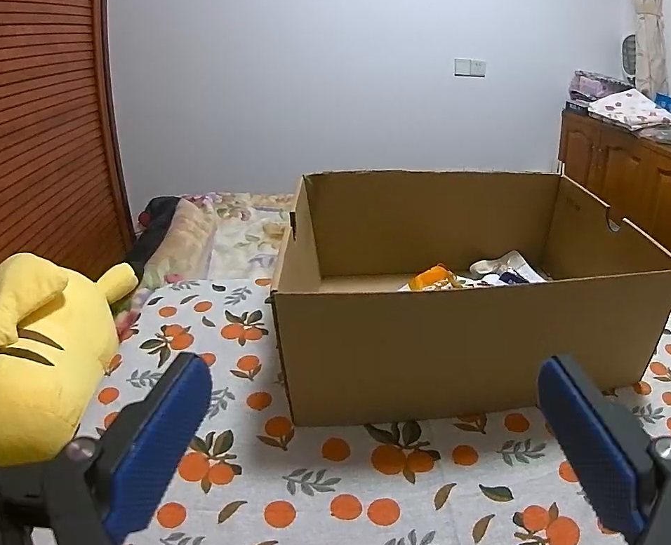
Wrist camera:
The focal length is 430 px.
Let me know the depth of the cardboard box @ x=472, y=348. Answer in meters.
Its depth is about 0.274 m.
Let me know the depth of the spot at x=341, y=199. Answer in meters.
Its depth is about 0.467 m.
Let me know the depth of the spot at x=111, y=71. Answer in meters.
Its depth is about 1.870 m.
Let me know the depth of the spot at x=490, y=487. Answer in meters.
Its depth is about 0.256 m.
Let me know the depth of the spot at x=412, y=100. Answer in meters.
Its depth is about 2.055 m.
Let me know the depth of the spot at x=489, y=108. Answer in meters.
Its depth is about 2.080 m.
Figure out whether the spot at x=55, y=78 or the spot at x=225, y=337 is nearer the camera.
I'd say the spot at x=225, y=337.
